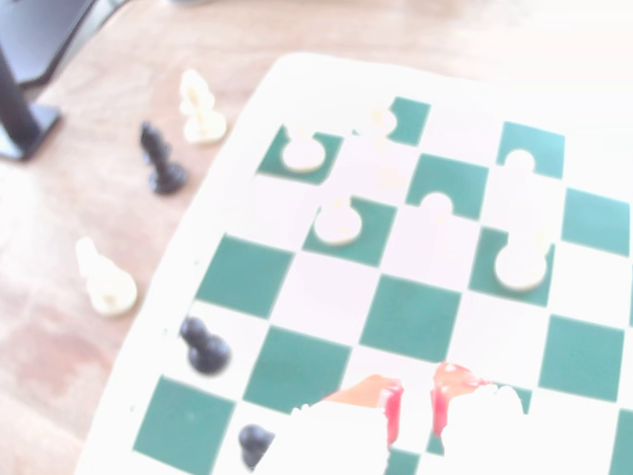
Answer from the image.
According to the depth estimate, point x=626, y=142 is 0.289 m from the camera.
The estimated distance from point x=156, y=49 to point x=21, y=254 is 0.160 m.
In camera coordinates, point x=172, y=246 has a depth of 0.271 m.
